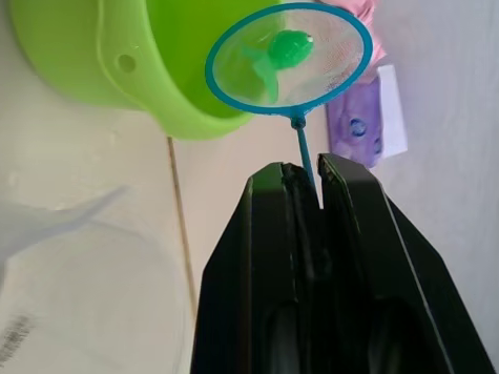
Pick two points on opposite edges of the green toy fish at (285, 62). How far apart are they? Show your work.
Physical size ≈ 2.6 cm
Opposite edges: (258, 76), (311, 50)
Size in the image = √((311 - 258)² + (76 - 50)²) = 59 px
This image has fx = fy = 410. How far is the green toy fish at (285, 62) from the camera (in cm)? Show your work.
Depth = focal length · physical size / size in the image = 410 · 2.6 / 59 = 18.1 cm
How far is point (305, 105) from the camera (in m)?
0.17
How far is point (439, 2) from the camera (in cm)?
61.6
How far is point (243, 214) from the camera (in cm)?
7.0
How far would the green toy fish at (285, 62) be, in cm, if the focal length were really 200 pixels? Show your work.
Depth = focal length · physical size / size in the image = 200 · 2.6 / 59 = 8.8 cm
